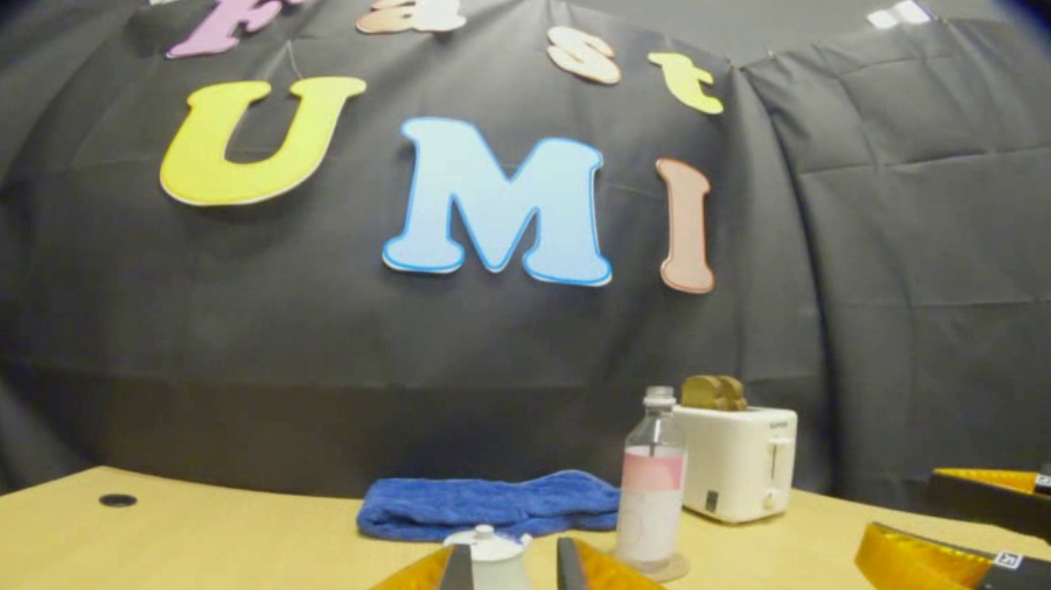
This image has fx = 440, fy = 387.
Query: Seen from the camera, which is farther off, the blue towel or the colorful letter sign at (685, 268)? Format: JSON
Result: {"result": "colorful letter sign"}
